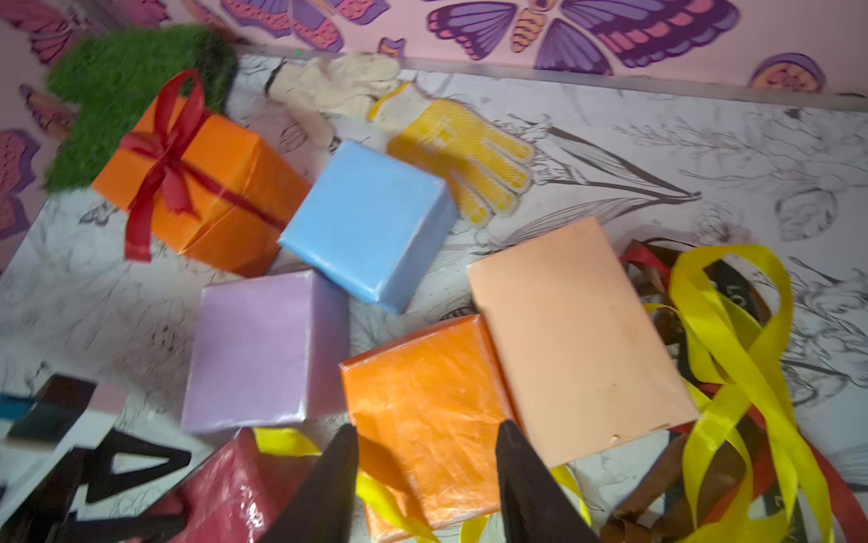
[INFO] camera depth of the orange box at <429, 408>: 24.8 cm
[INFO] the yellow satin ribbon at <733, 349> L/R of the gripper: Right
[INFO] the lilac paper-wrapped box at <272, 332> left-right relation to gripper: Left
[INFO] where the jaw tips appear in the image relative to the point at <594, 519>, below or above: Above
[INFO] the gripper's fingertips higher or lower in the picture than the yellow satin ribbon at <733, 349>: Lower
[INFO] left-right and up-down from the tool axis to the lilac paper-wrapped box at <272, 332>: Left by 14.9 cm, then down by 9.6 cm
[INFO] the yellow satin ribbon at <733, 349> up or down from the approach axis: Down
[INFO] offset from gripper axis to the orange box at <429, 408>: Right by 0.1 cm, then down by 11.9 cm
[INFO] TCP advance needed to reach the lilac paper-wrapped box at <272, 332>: 17.1 cm
